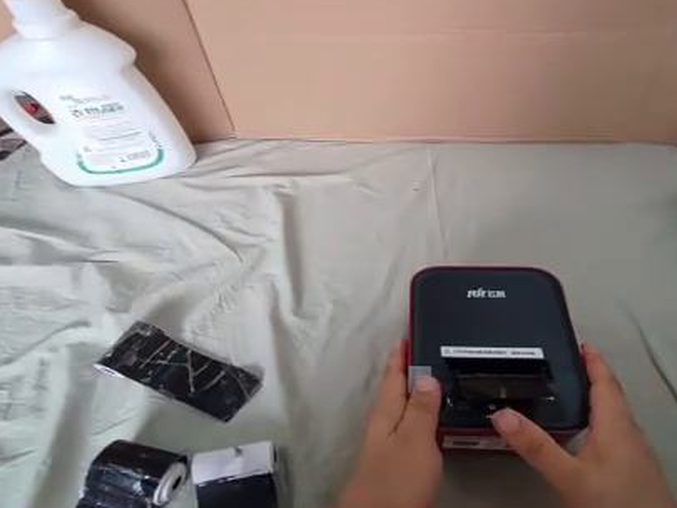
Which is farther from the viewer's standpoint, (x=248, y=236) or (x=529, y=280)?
(x=248, y=236)

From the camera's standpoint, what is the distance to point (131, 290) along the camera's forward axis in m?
0.568

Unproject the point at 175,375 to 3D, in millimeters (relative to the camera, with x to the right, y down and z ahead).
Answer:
(-142, 136, 499)

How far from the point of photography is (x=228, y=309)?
546mm

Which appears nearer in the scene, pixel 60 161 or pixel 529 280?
pixel 529 280

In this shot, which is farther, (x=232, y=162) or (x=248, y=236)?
(x=232, y=162)

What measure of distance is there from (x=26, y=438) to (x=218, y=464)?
0.185m

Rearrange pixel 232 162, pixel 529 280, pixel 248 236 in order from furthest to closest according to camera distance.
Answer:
pixel 232 162
pixel 248 236
pixel 529 280

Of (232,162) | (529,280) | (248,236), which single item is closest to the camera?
(529,280)

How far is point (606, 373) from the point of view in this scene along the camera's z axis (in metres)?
0.347

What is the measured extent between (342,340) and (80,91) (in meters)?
0.444

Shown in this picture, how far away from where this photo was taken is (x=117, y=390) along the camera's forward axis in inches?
19.61

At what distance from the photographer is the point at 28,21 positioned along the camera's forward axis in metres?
0.501

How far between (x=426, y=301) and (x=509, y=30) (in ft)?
1.352

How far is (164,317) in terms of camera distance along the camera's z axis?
545 mm

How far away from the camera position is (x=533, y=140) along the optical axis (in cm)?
67.7

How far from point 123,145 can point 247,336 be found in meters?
0.347

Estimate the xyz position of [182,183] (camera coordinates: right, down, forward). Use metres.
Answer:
(-0.203, -0.126, 0.694)

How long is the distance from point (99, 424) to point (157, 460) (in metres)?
0.085

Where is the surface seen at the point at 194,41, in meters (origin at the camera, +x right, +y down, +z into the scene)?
(-0.174, -0.340, 0.606)

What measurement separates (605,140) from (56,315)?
71.4cm

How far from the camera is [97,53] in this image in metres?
0.534

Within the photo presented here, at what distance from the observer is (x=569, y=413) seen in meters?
0.348
